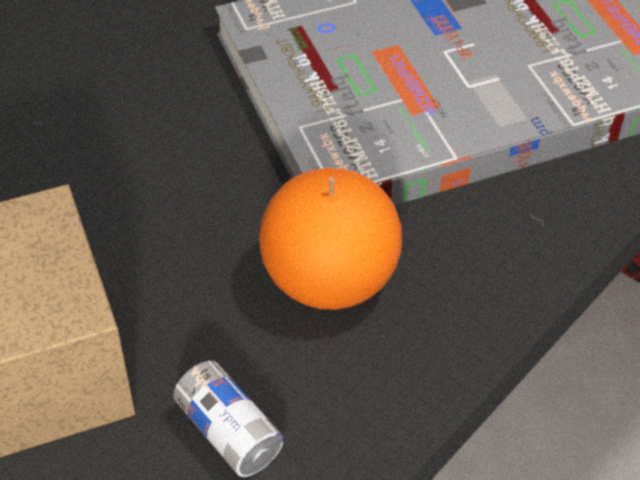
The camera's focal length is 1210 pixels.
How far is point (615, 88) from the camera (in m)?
0.684
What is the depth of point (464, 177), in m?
0.659
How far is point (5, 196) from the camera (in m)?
0.656
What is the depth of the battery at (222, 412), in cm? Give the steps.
Real size ≈ 5.5 cm
Endpoints: (187, 373), (268, 463)
Size in pixels = √((268 − 187)² + (463 − 373)²) = 121 px
Distance = focal length × real size ÷ size in pixels = 1210 × 5.5 ÷ 121 = 55.0 cm
